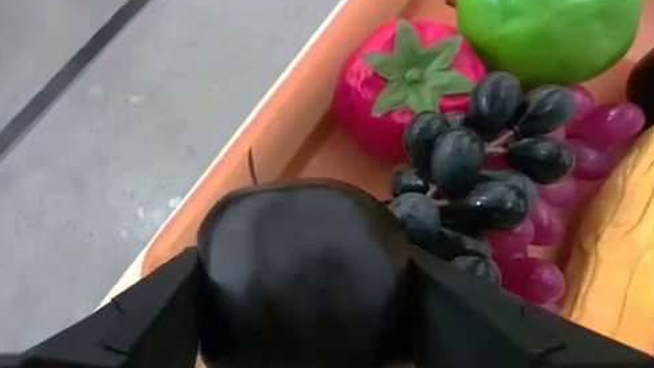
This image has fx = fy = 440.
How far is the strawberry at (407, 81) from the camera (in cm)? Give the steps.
Real size ≈ 6.0 cm
Edges: (350, 134), (458, 35)
Size in pixels = √((458 − 350)² + (134 − 35)²) = 147 px
Depth = focal length × real size ÷ size in pixels = 440 × 6.0 ÷ 147 = 18.0 cm
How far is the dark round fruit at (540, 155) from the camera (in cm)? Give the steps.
Real size ≈ 1.4 cm
Edges: (540, 137), (540, 183)
Size in pixels = 183 − 137 = 46 px
Depth = focal length × real size ÷ size in pixels = 440 × 1.4 ÷ 46 = 13.4 cm
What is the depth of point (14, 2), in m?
1.683
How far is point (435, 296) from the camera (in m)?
0.086
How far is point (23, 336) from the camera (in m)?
1.127
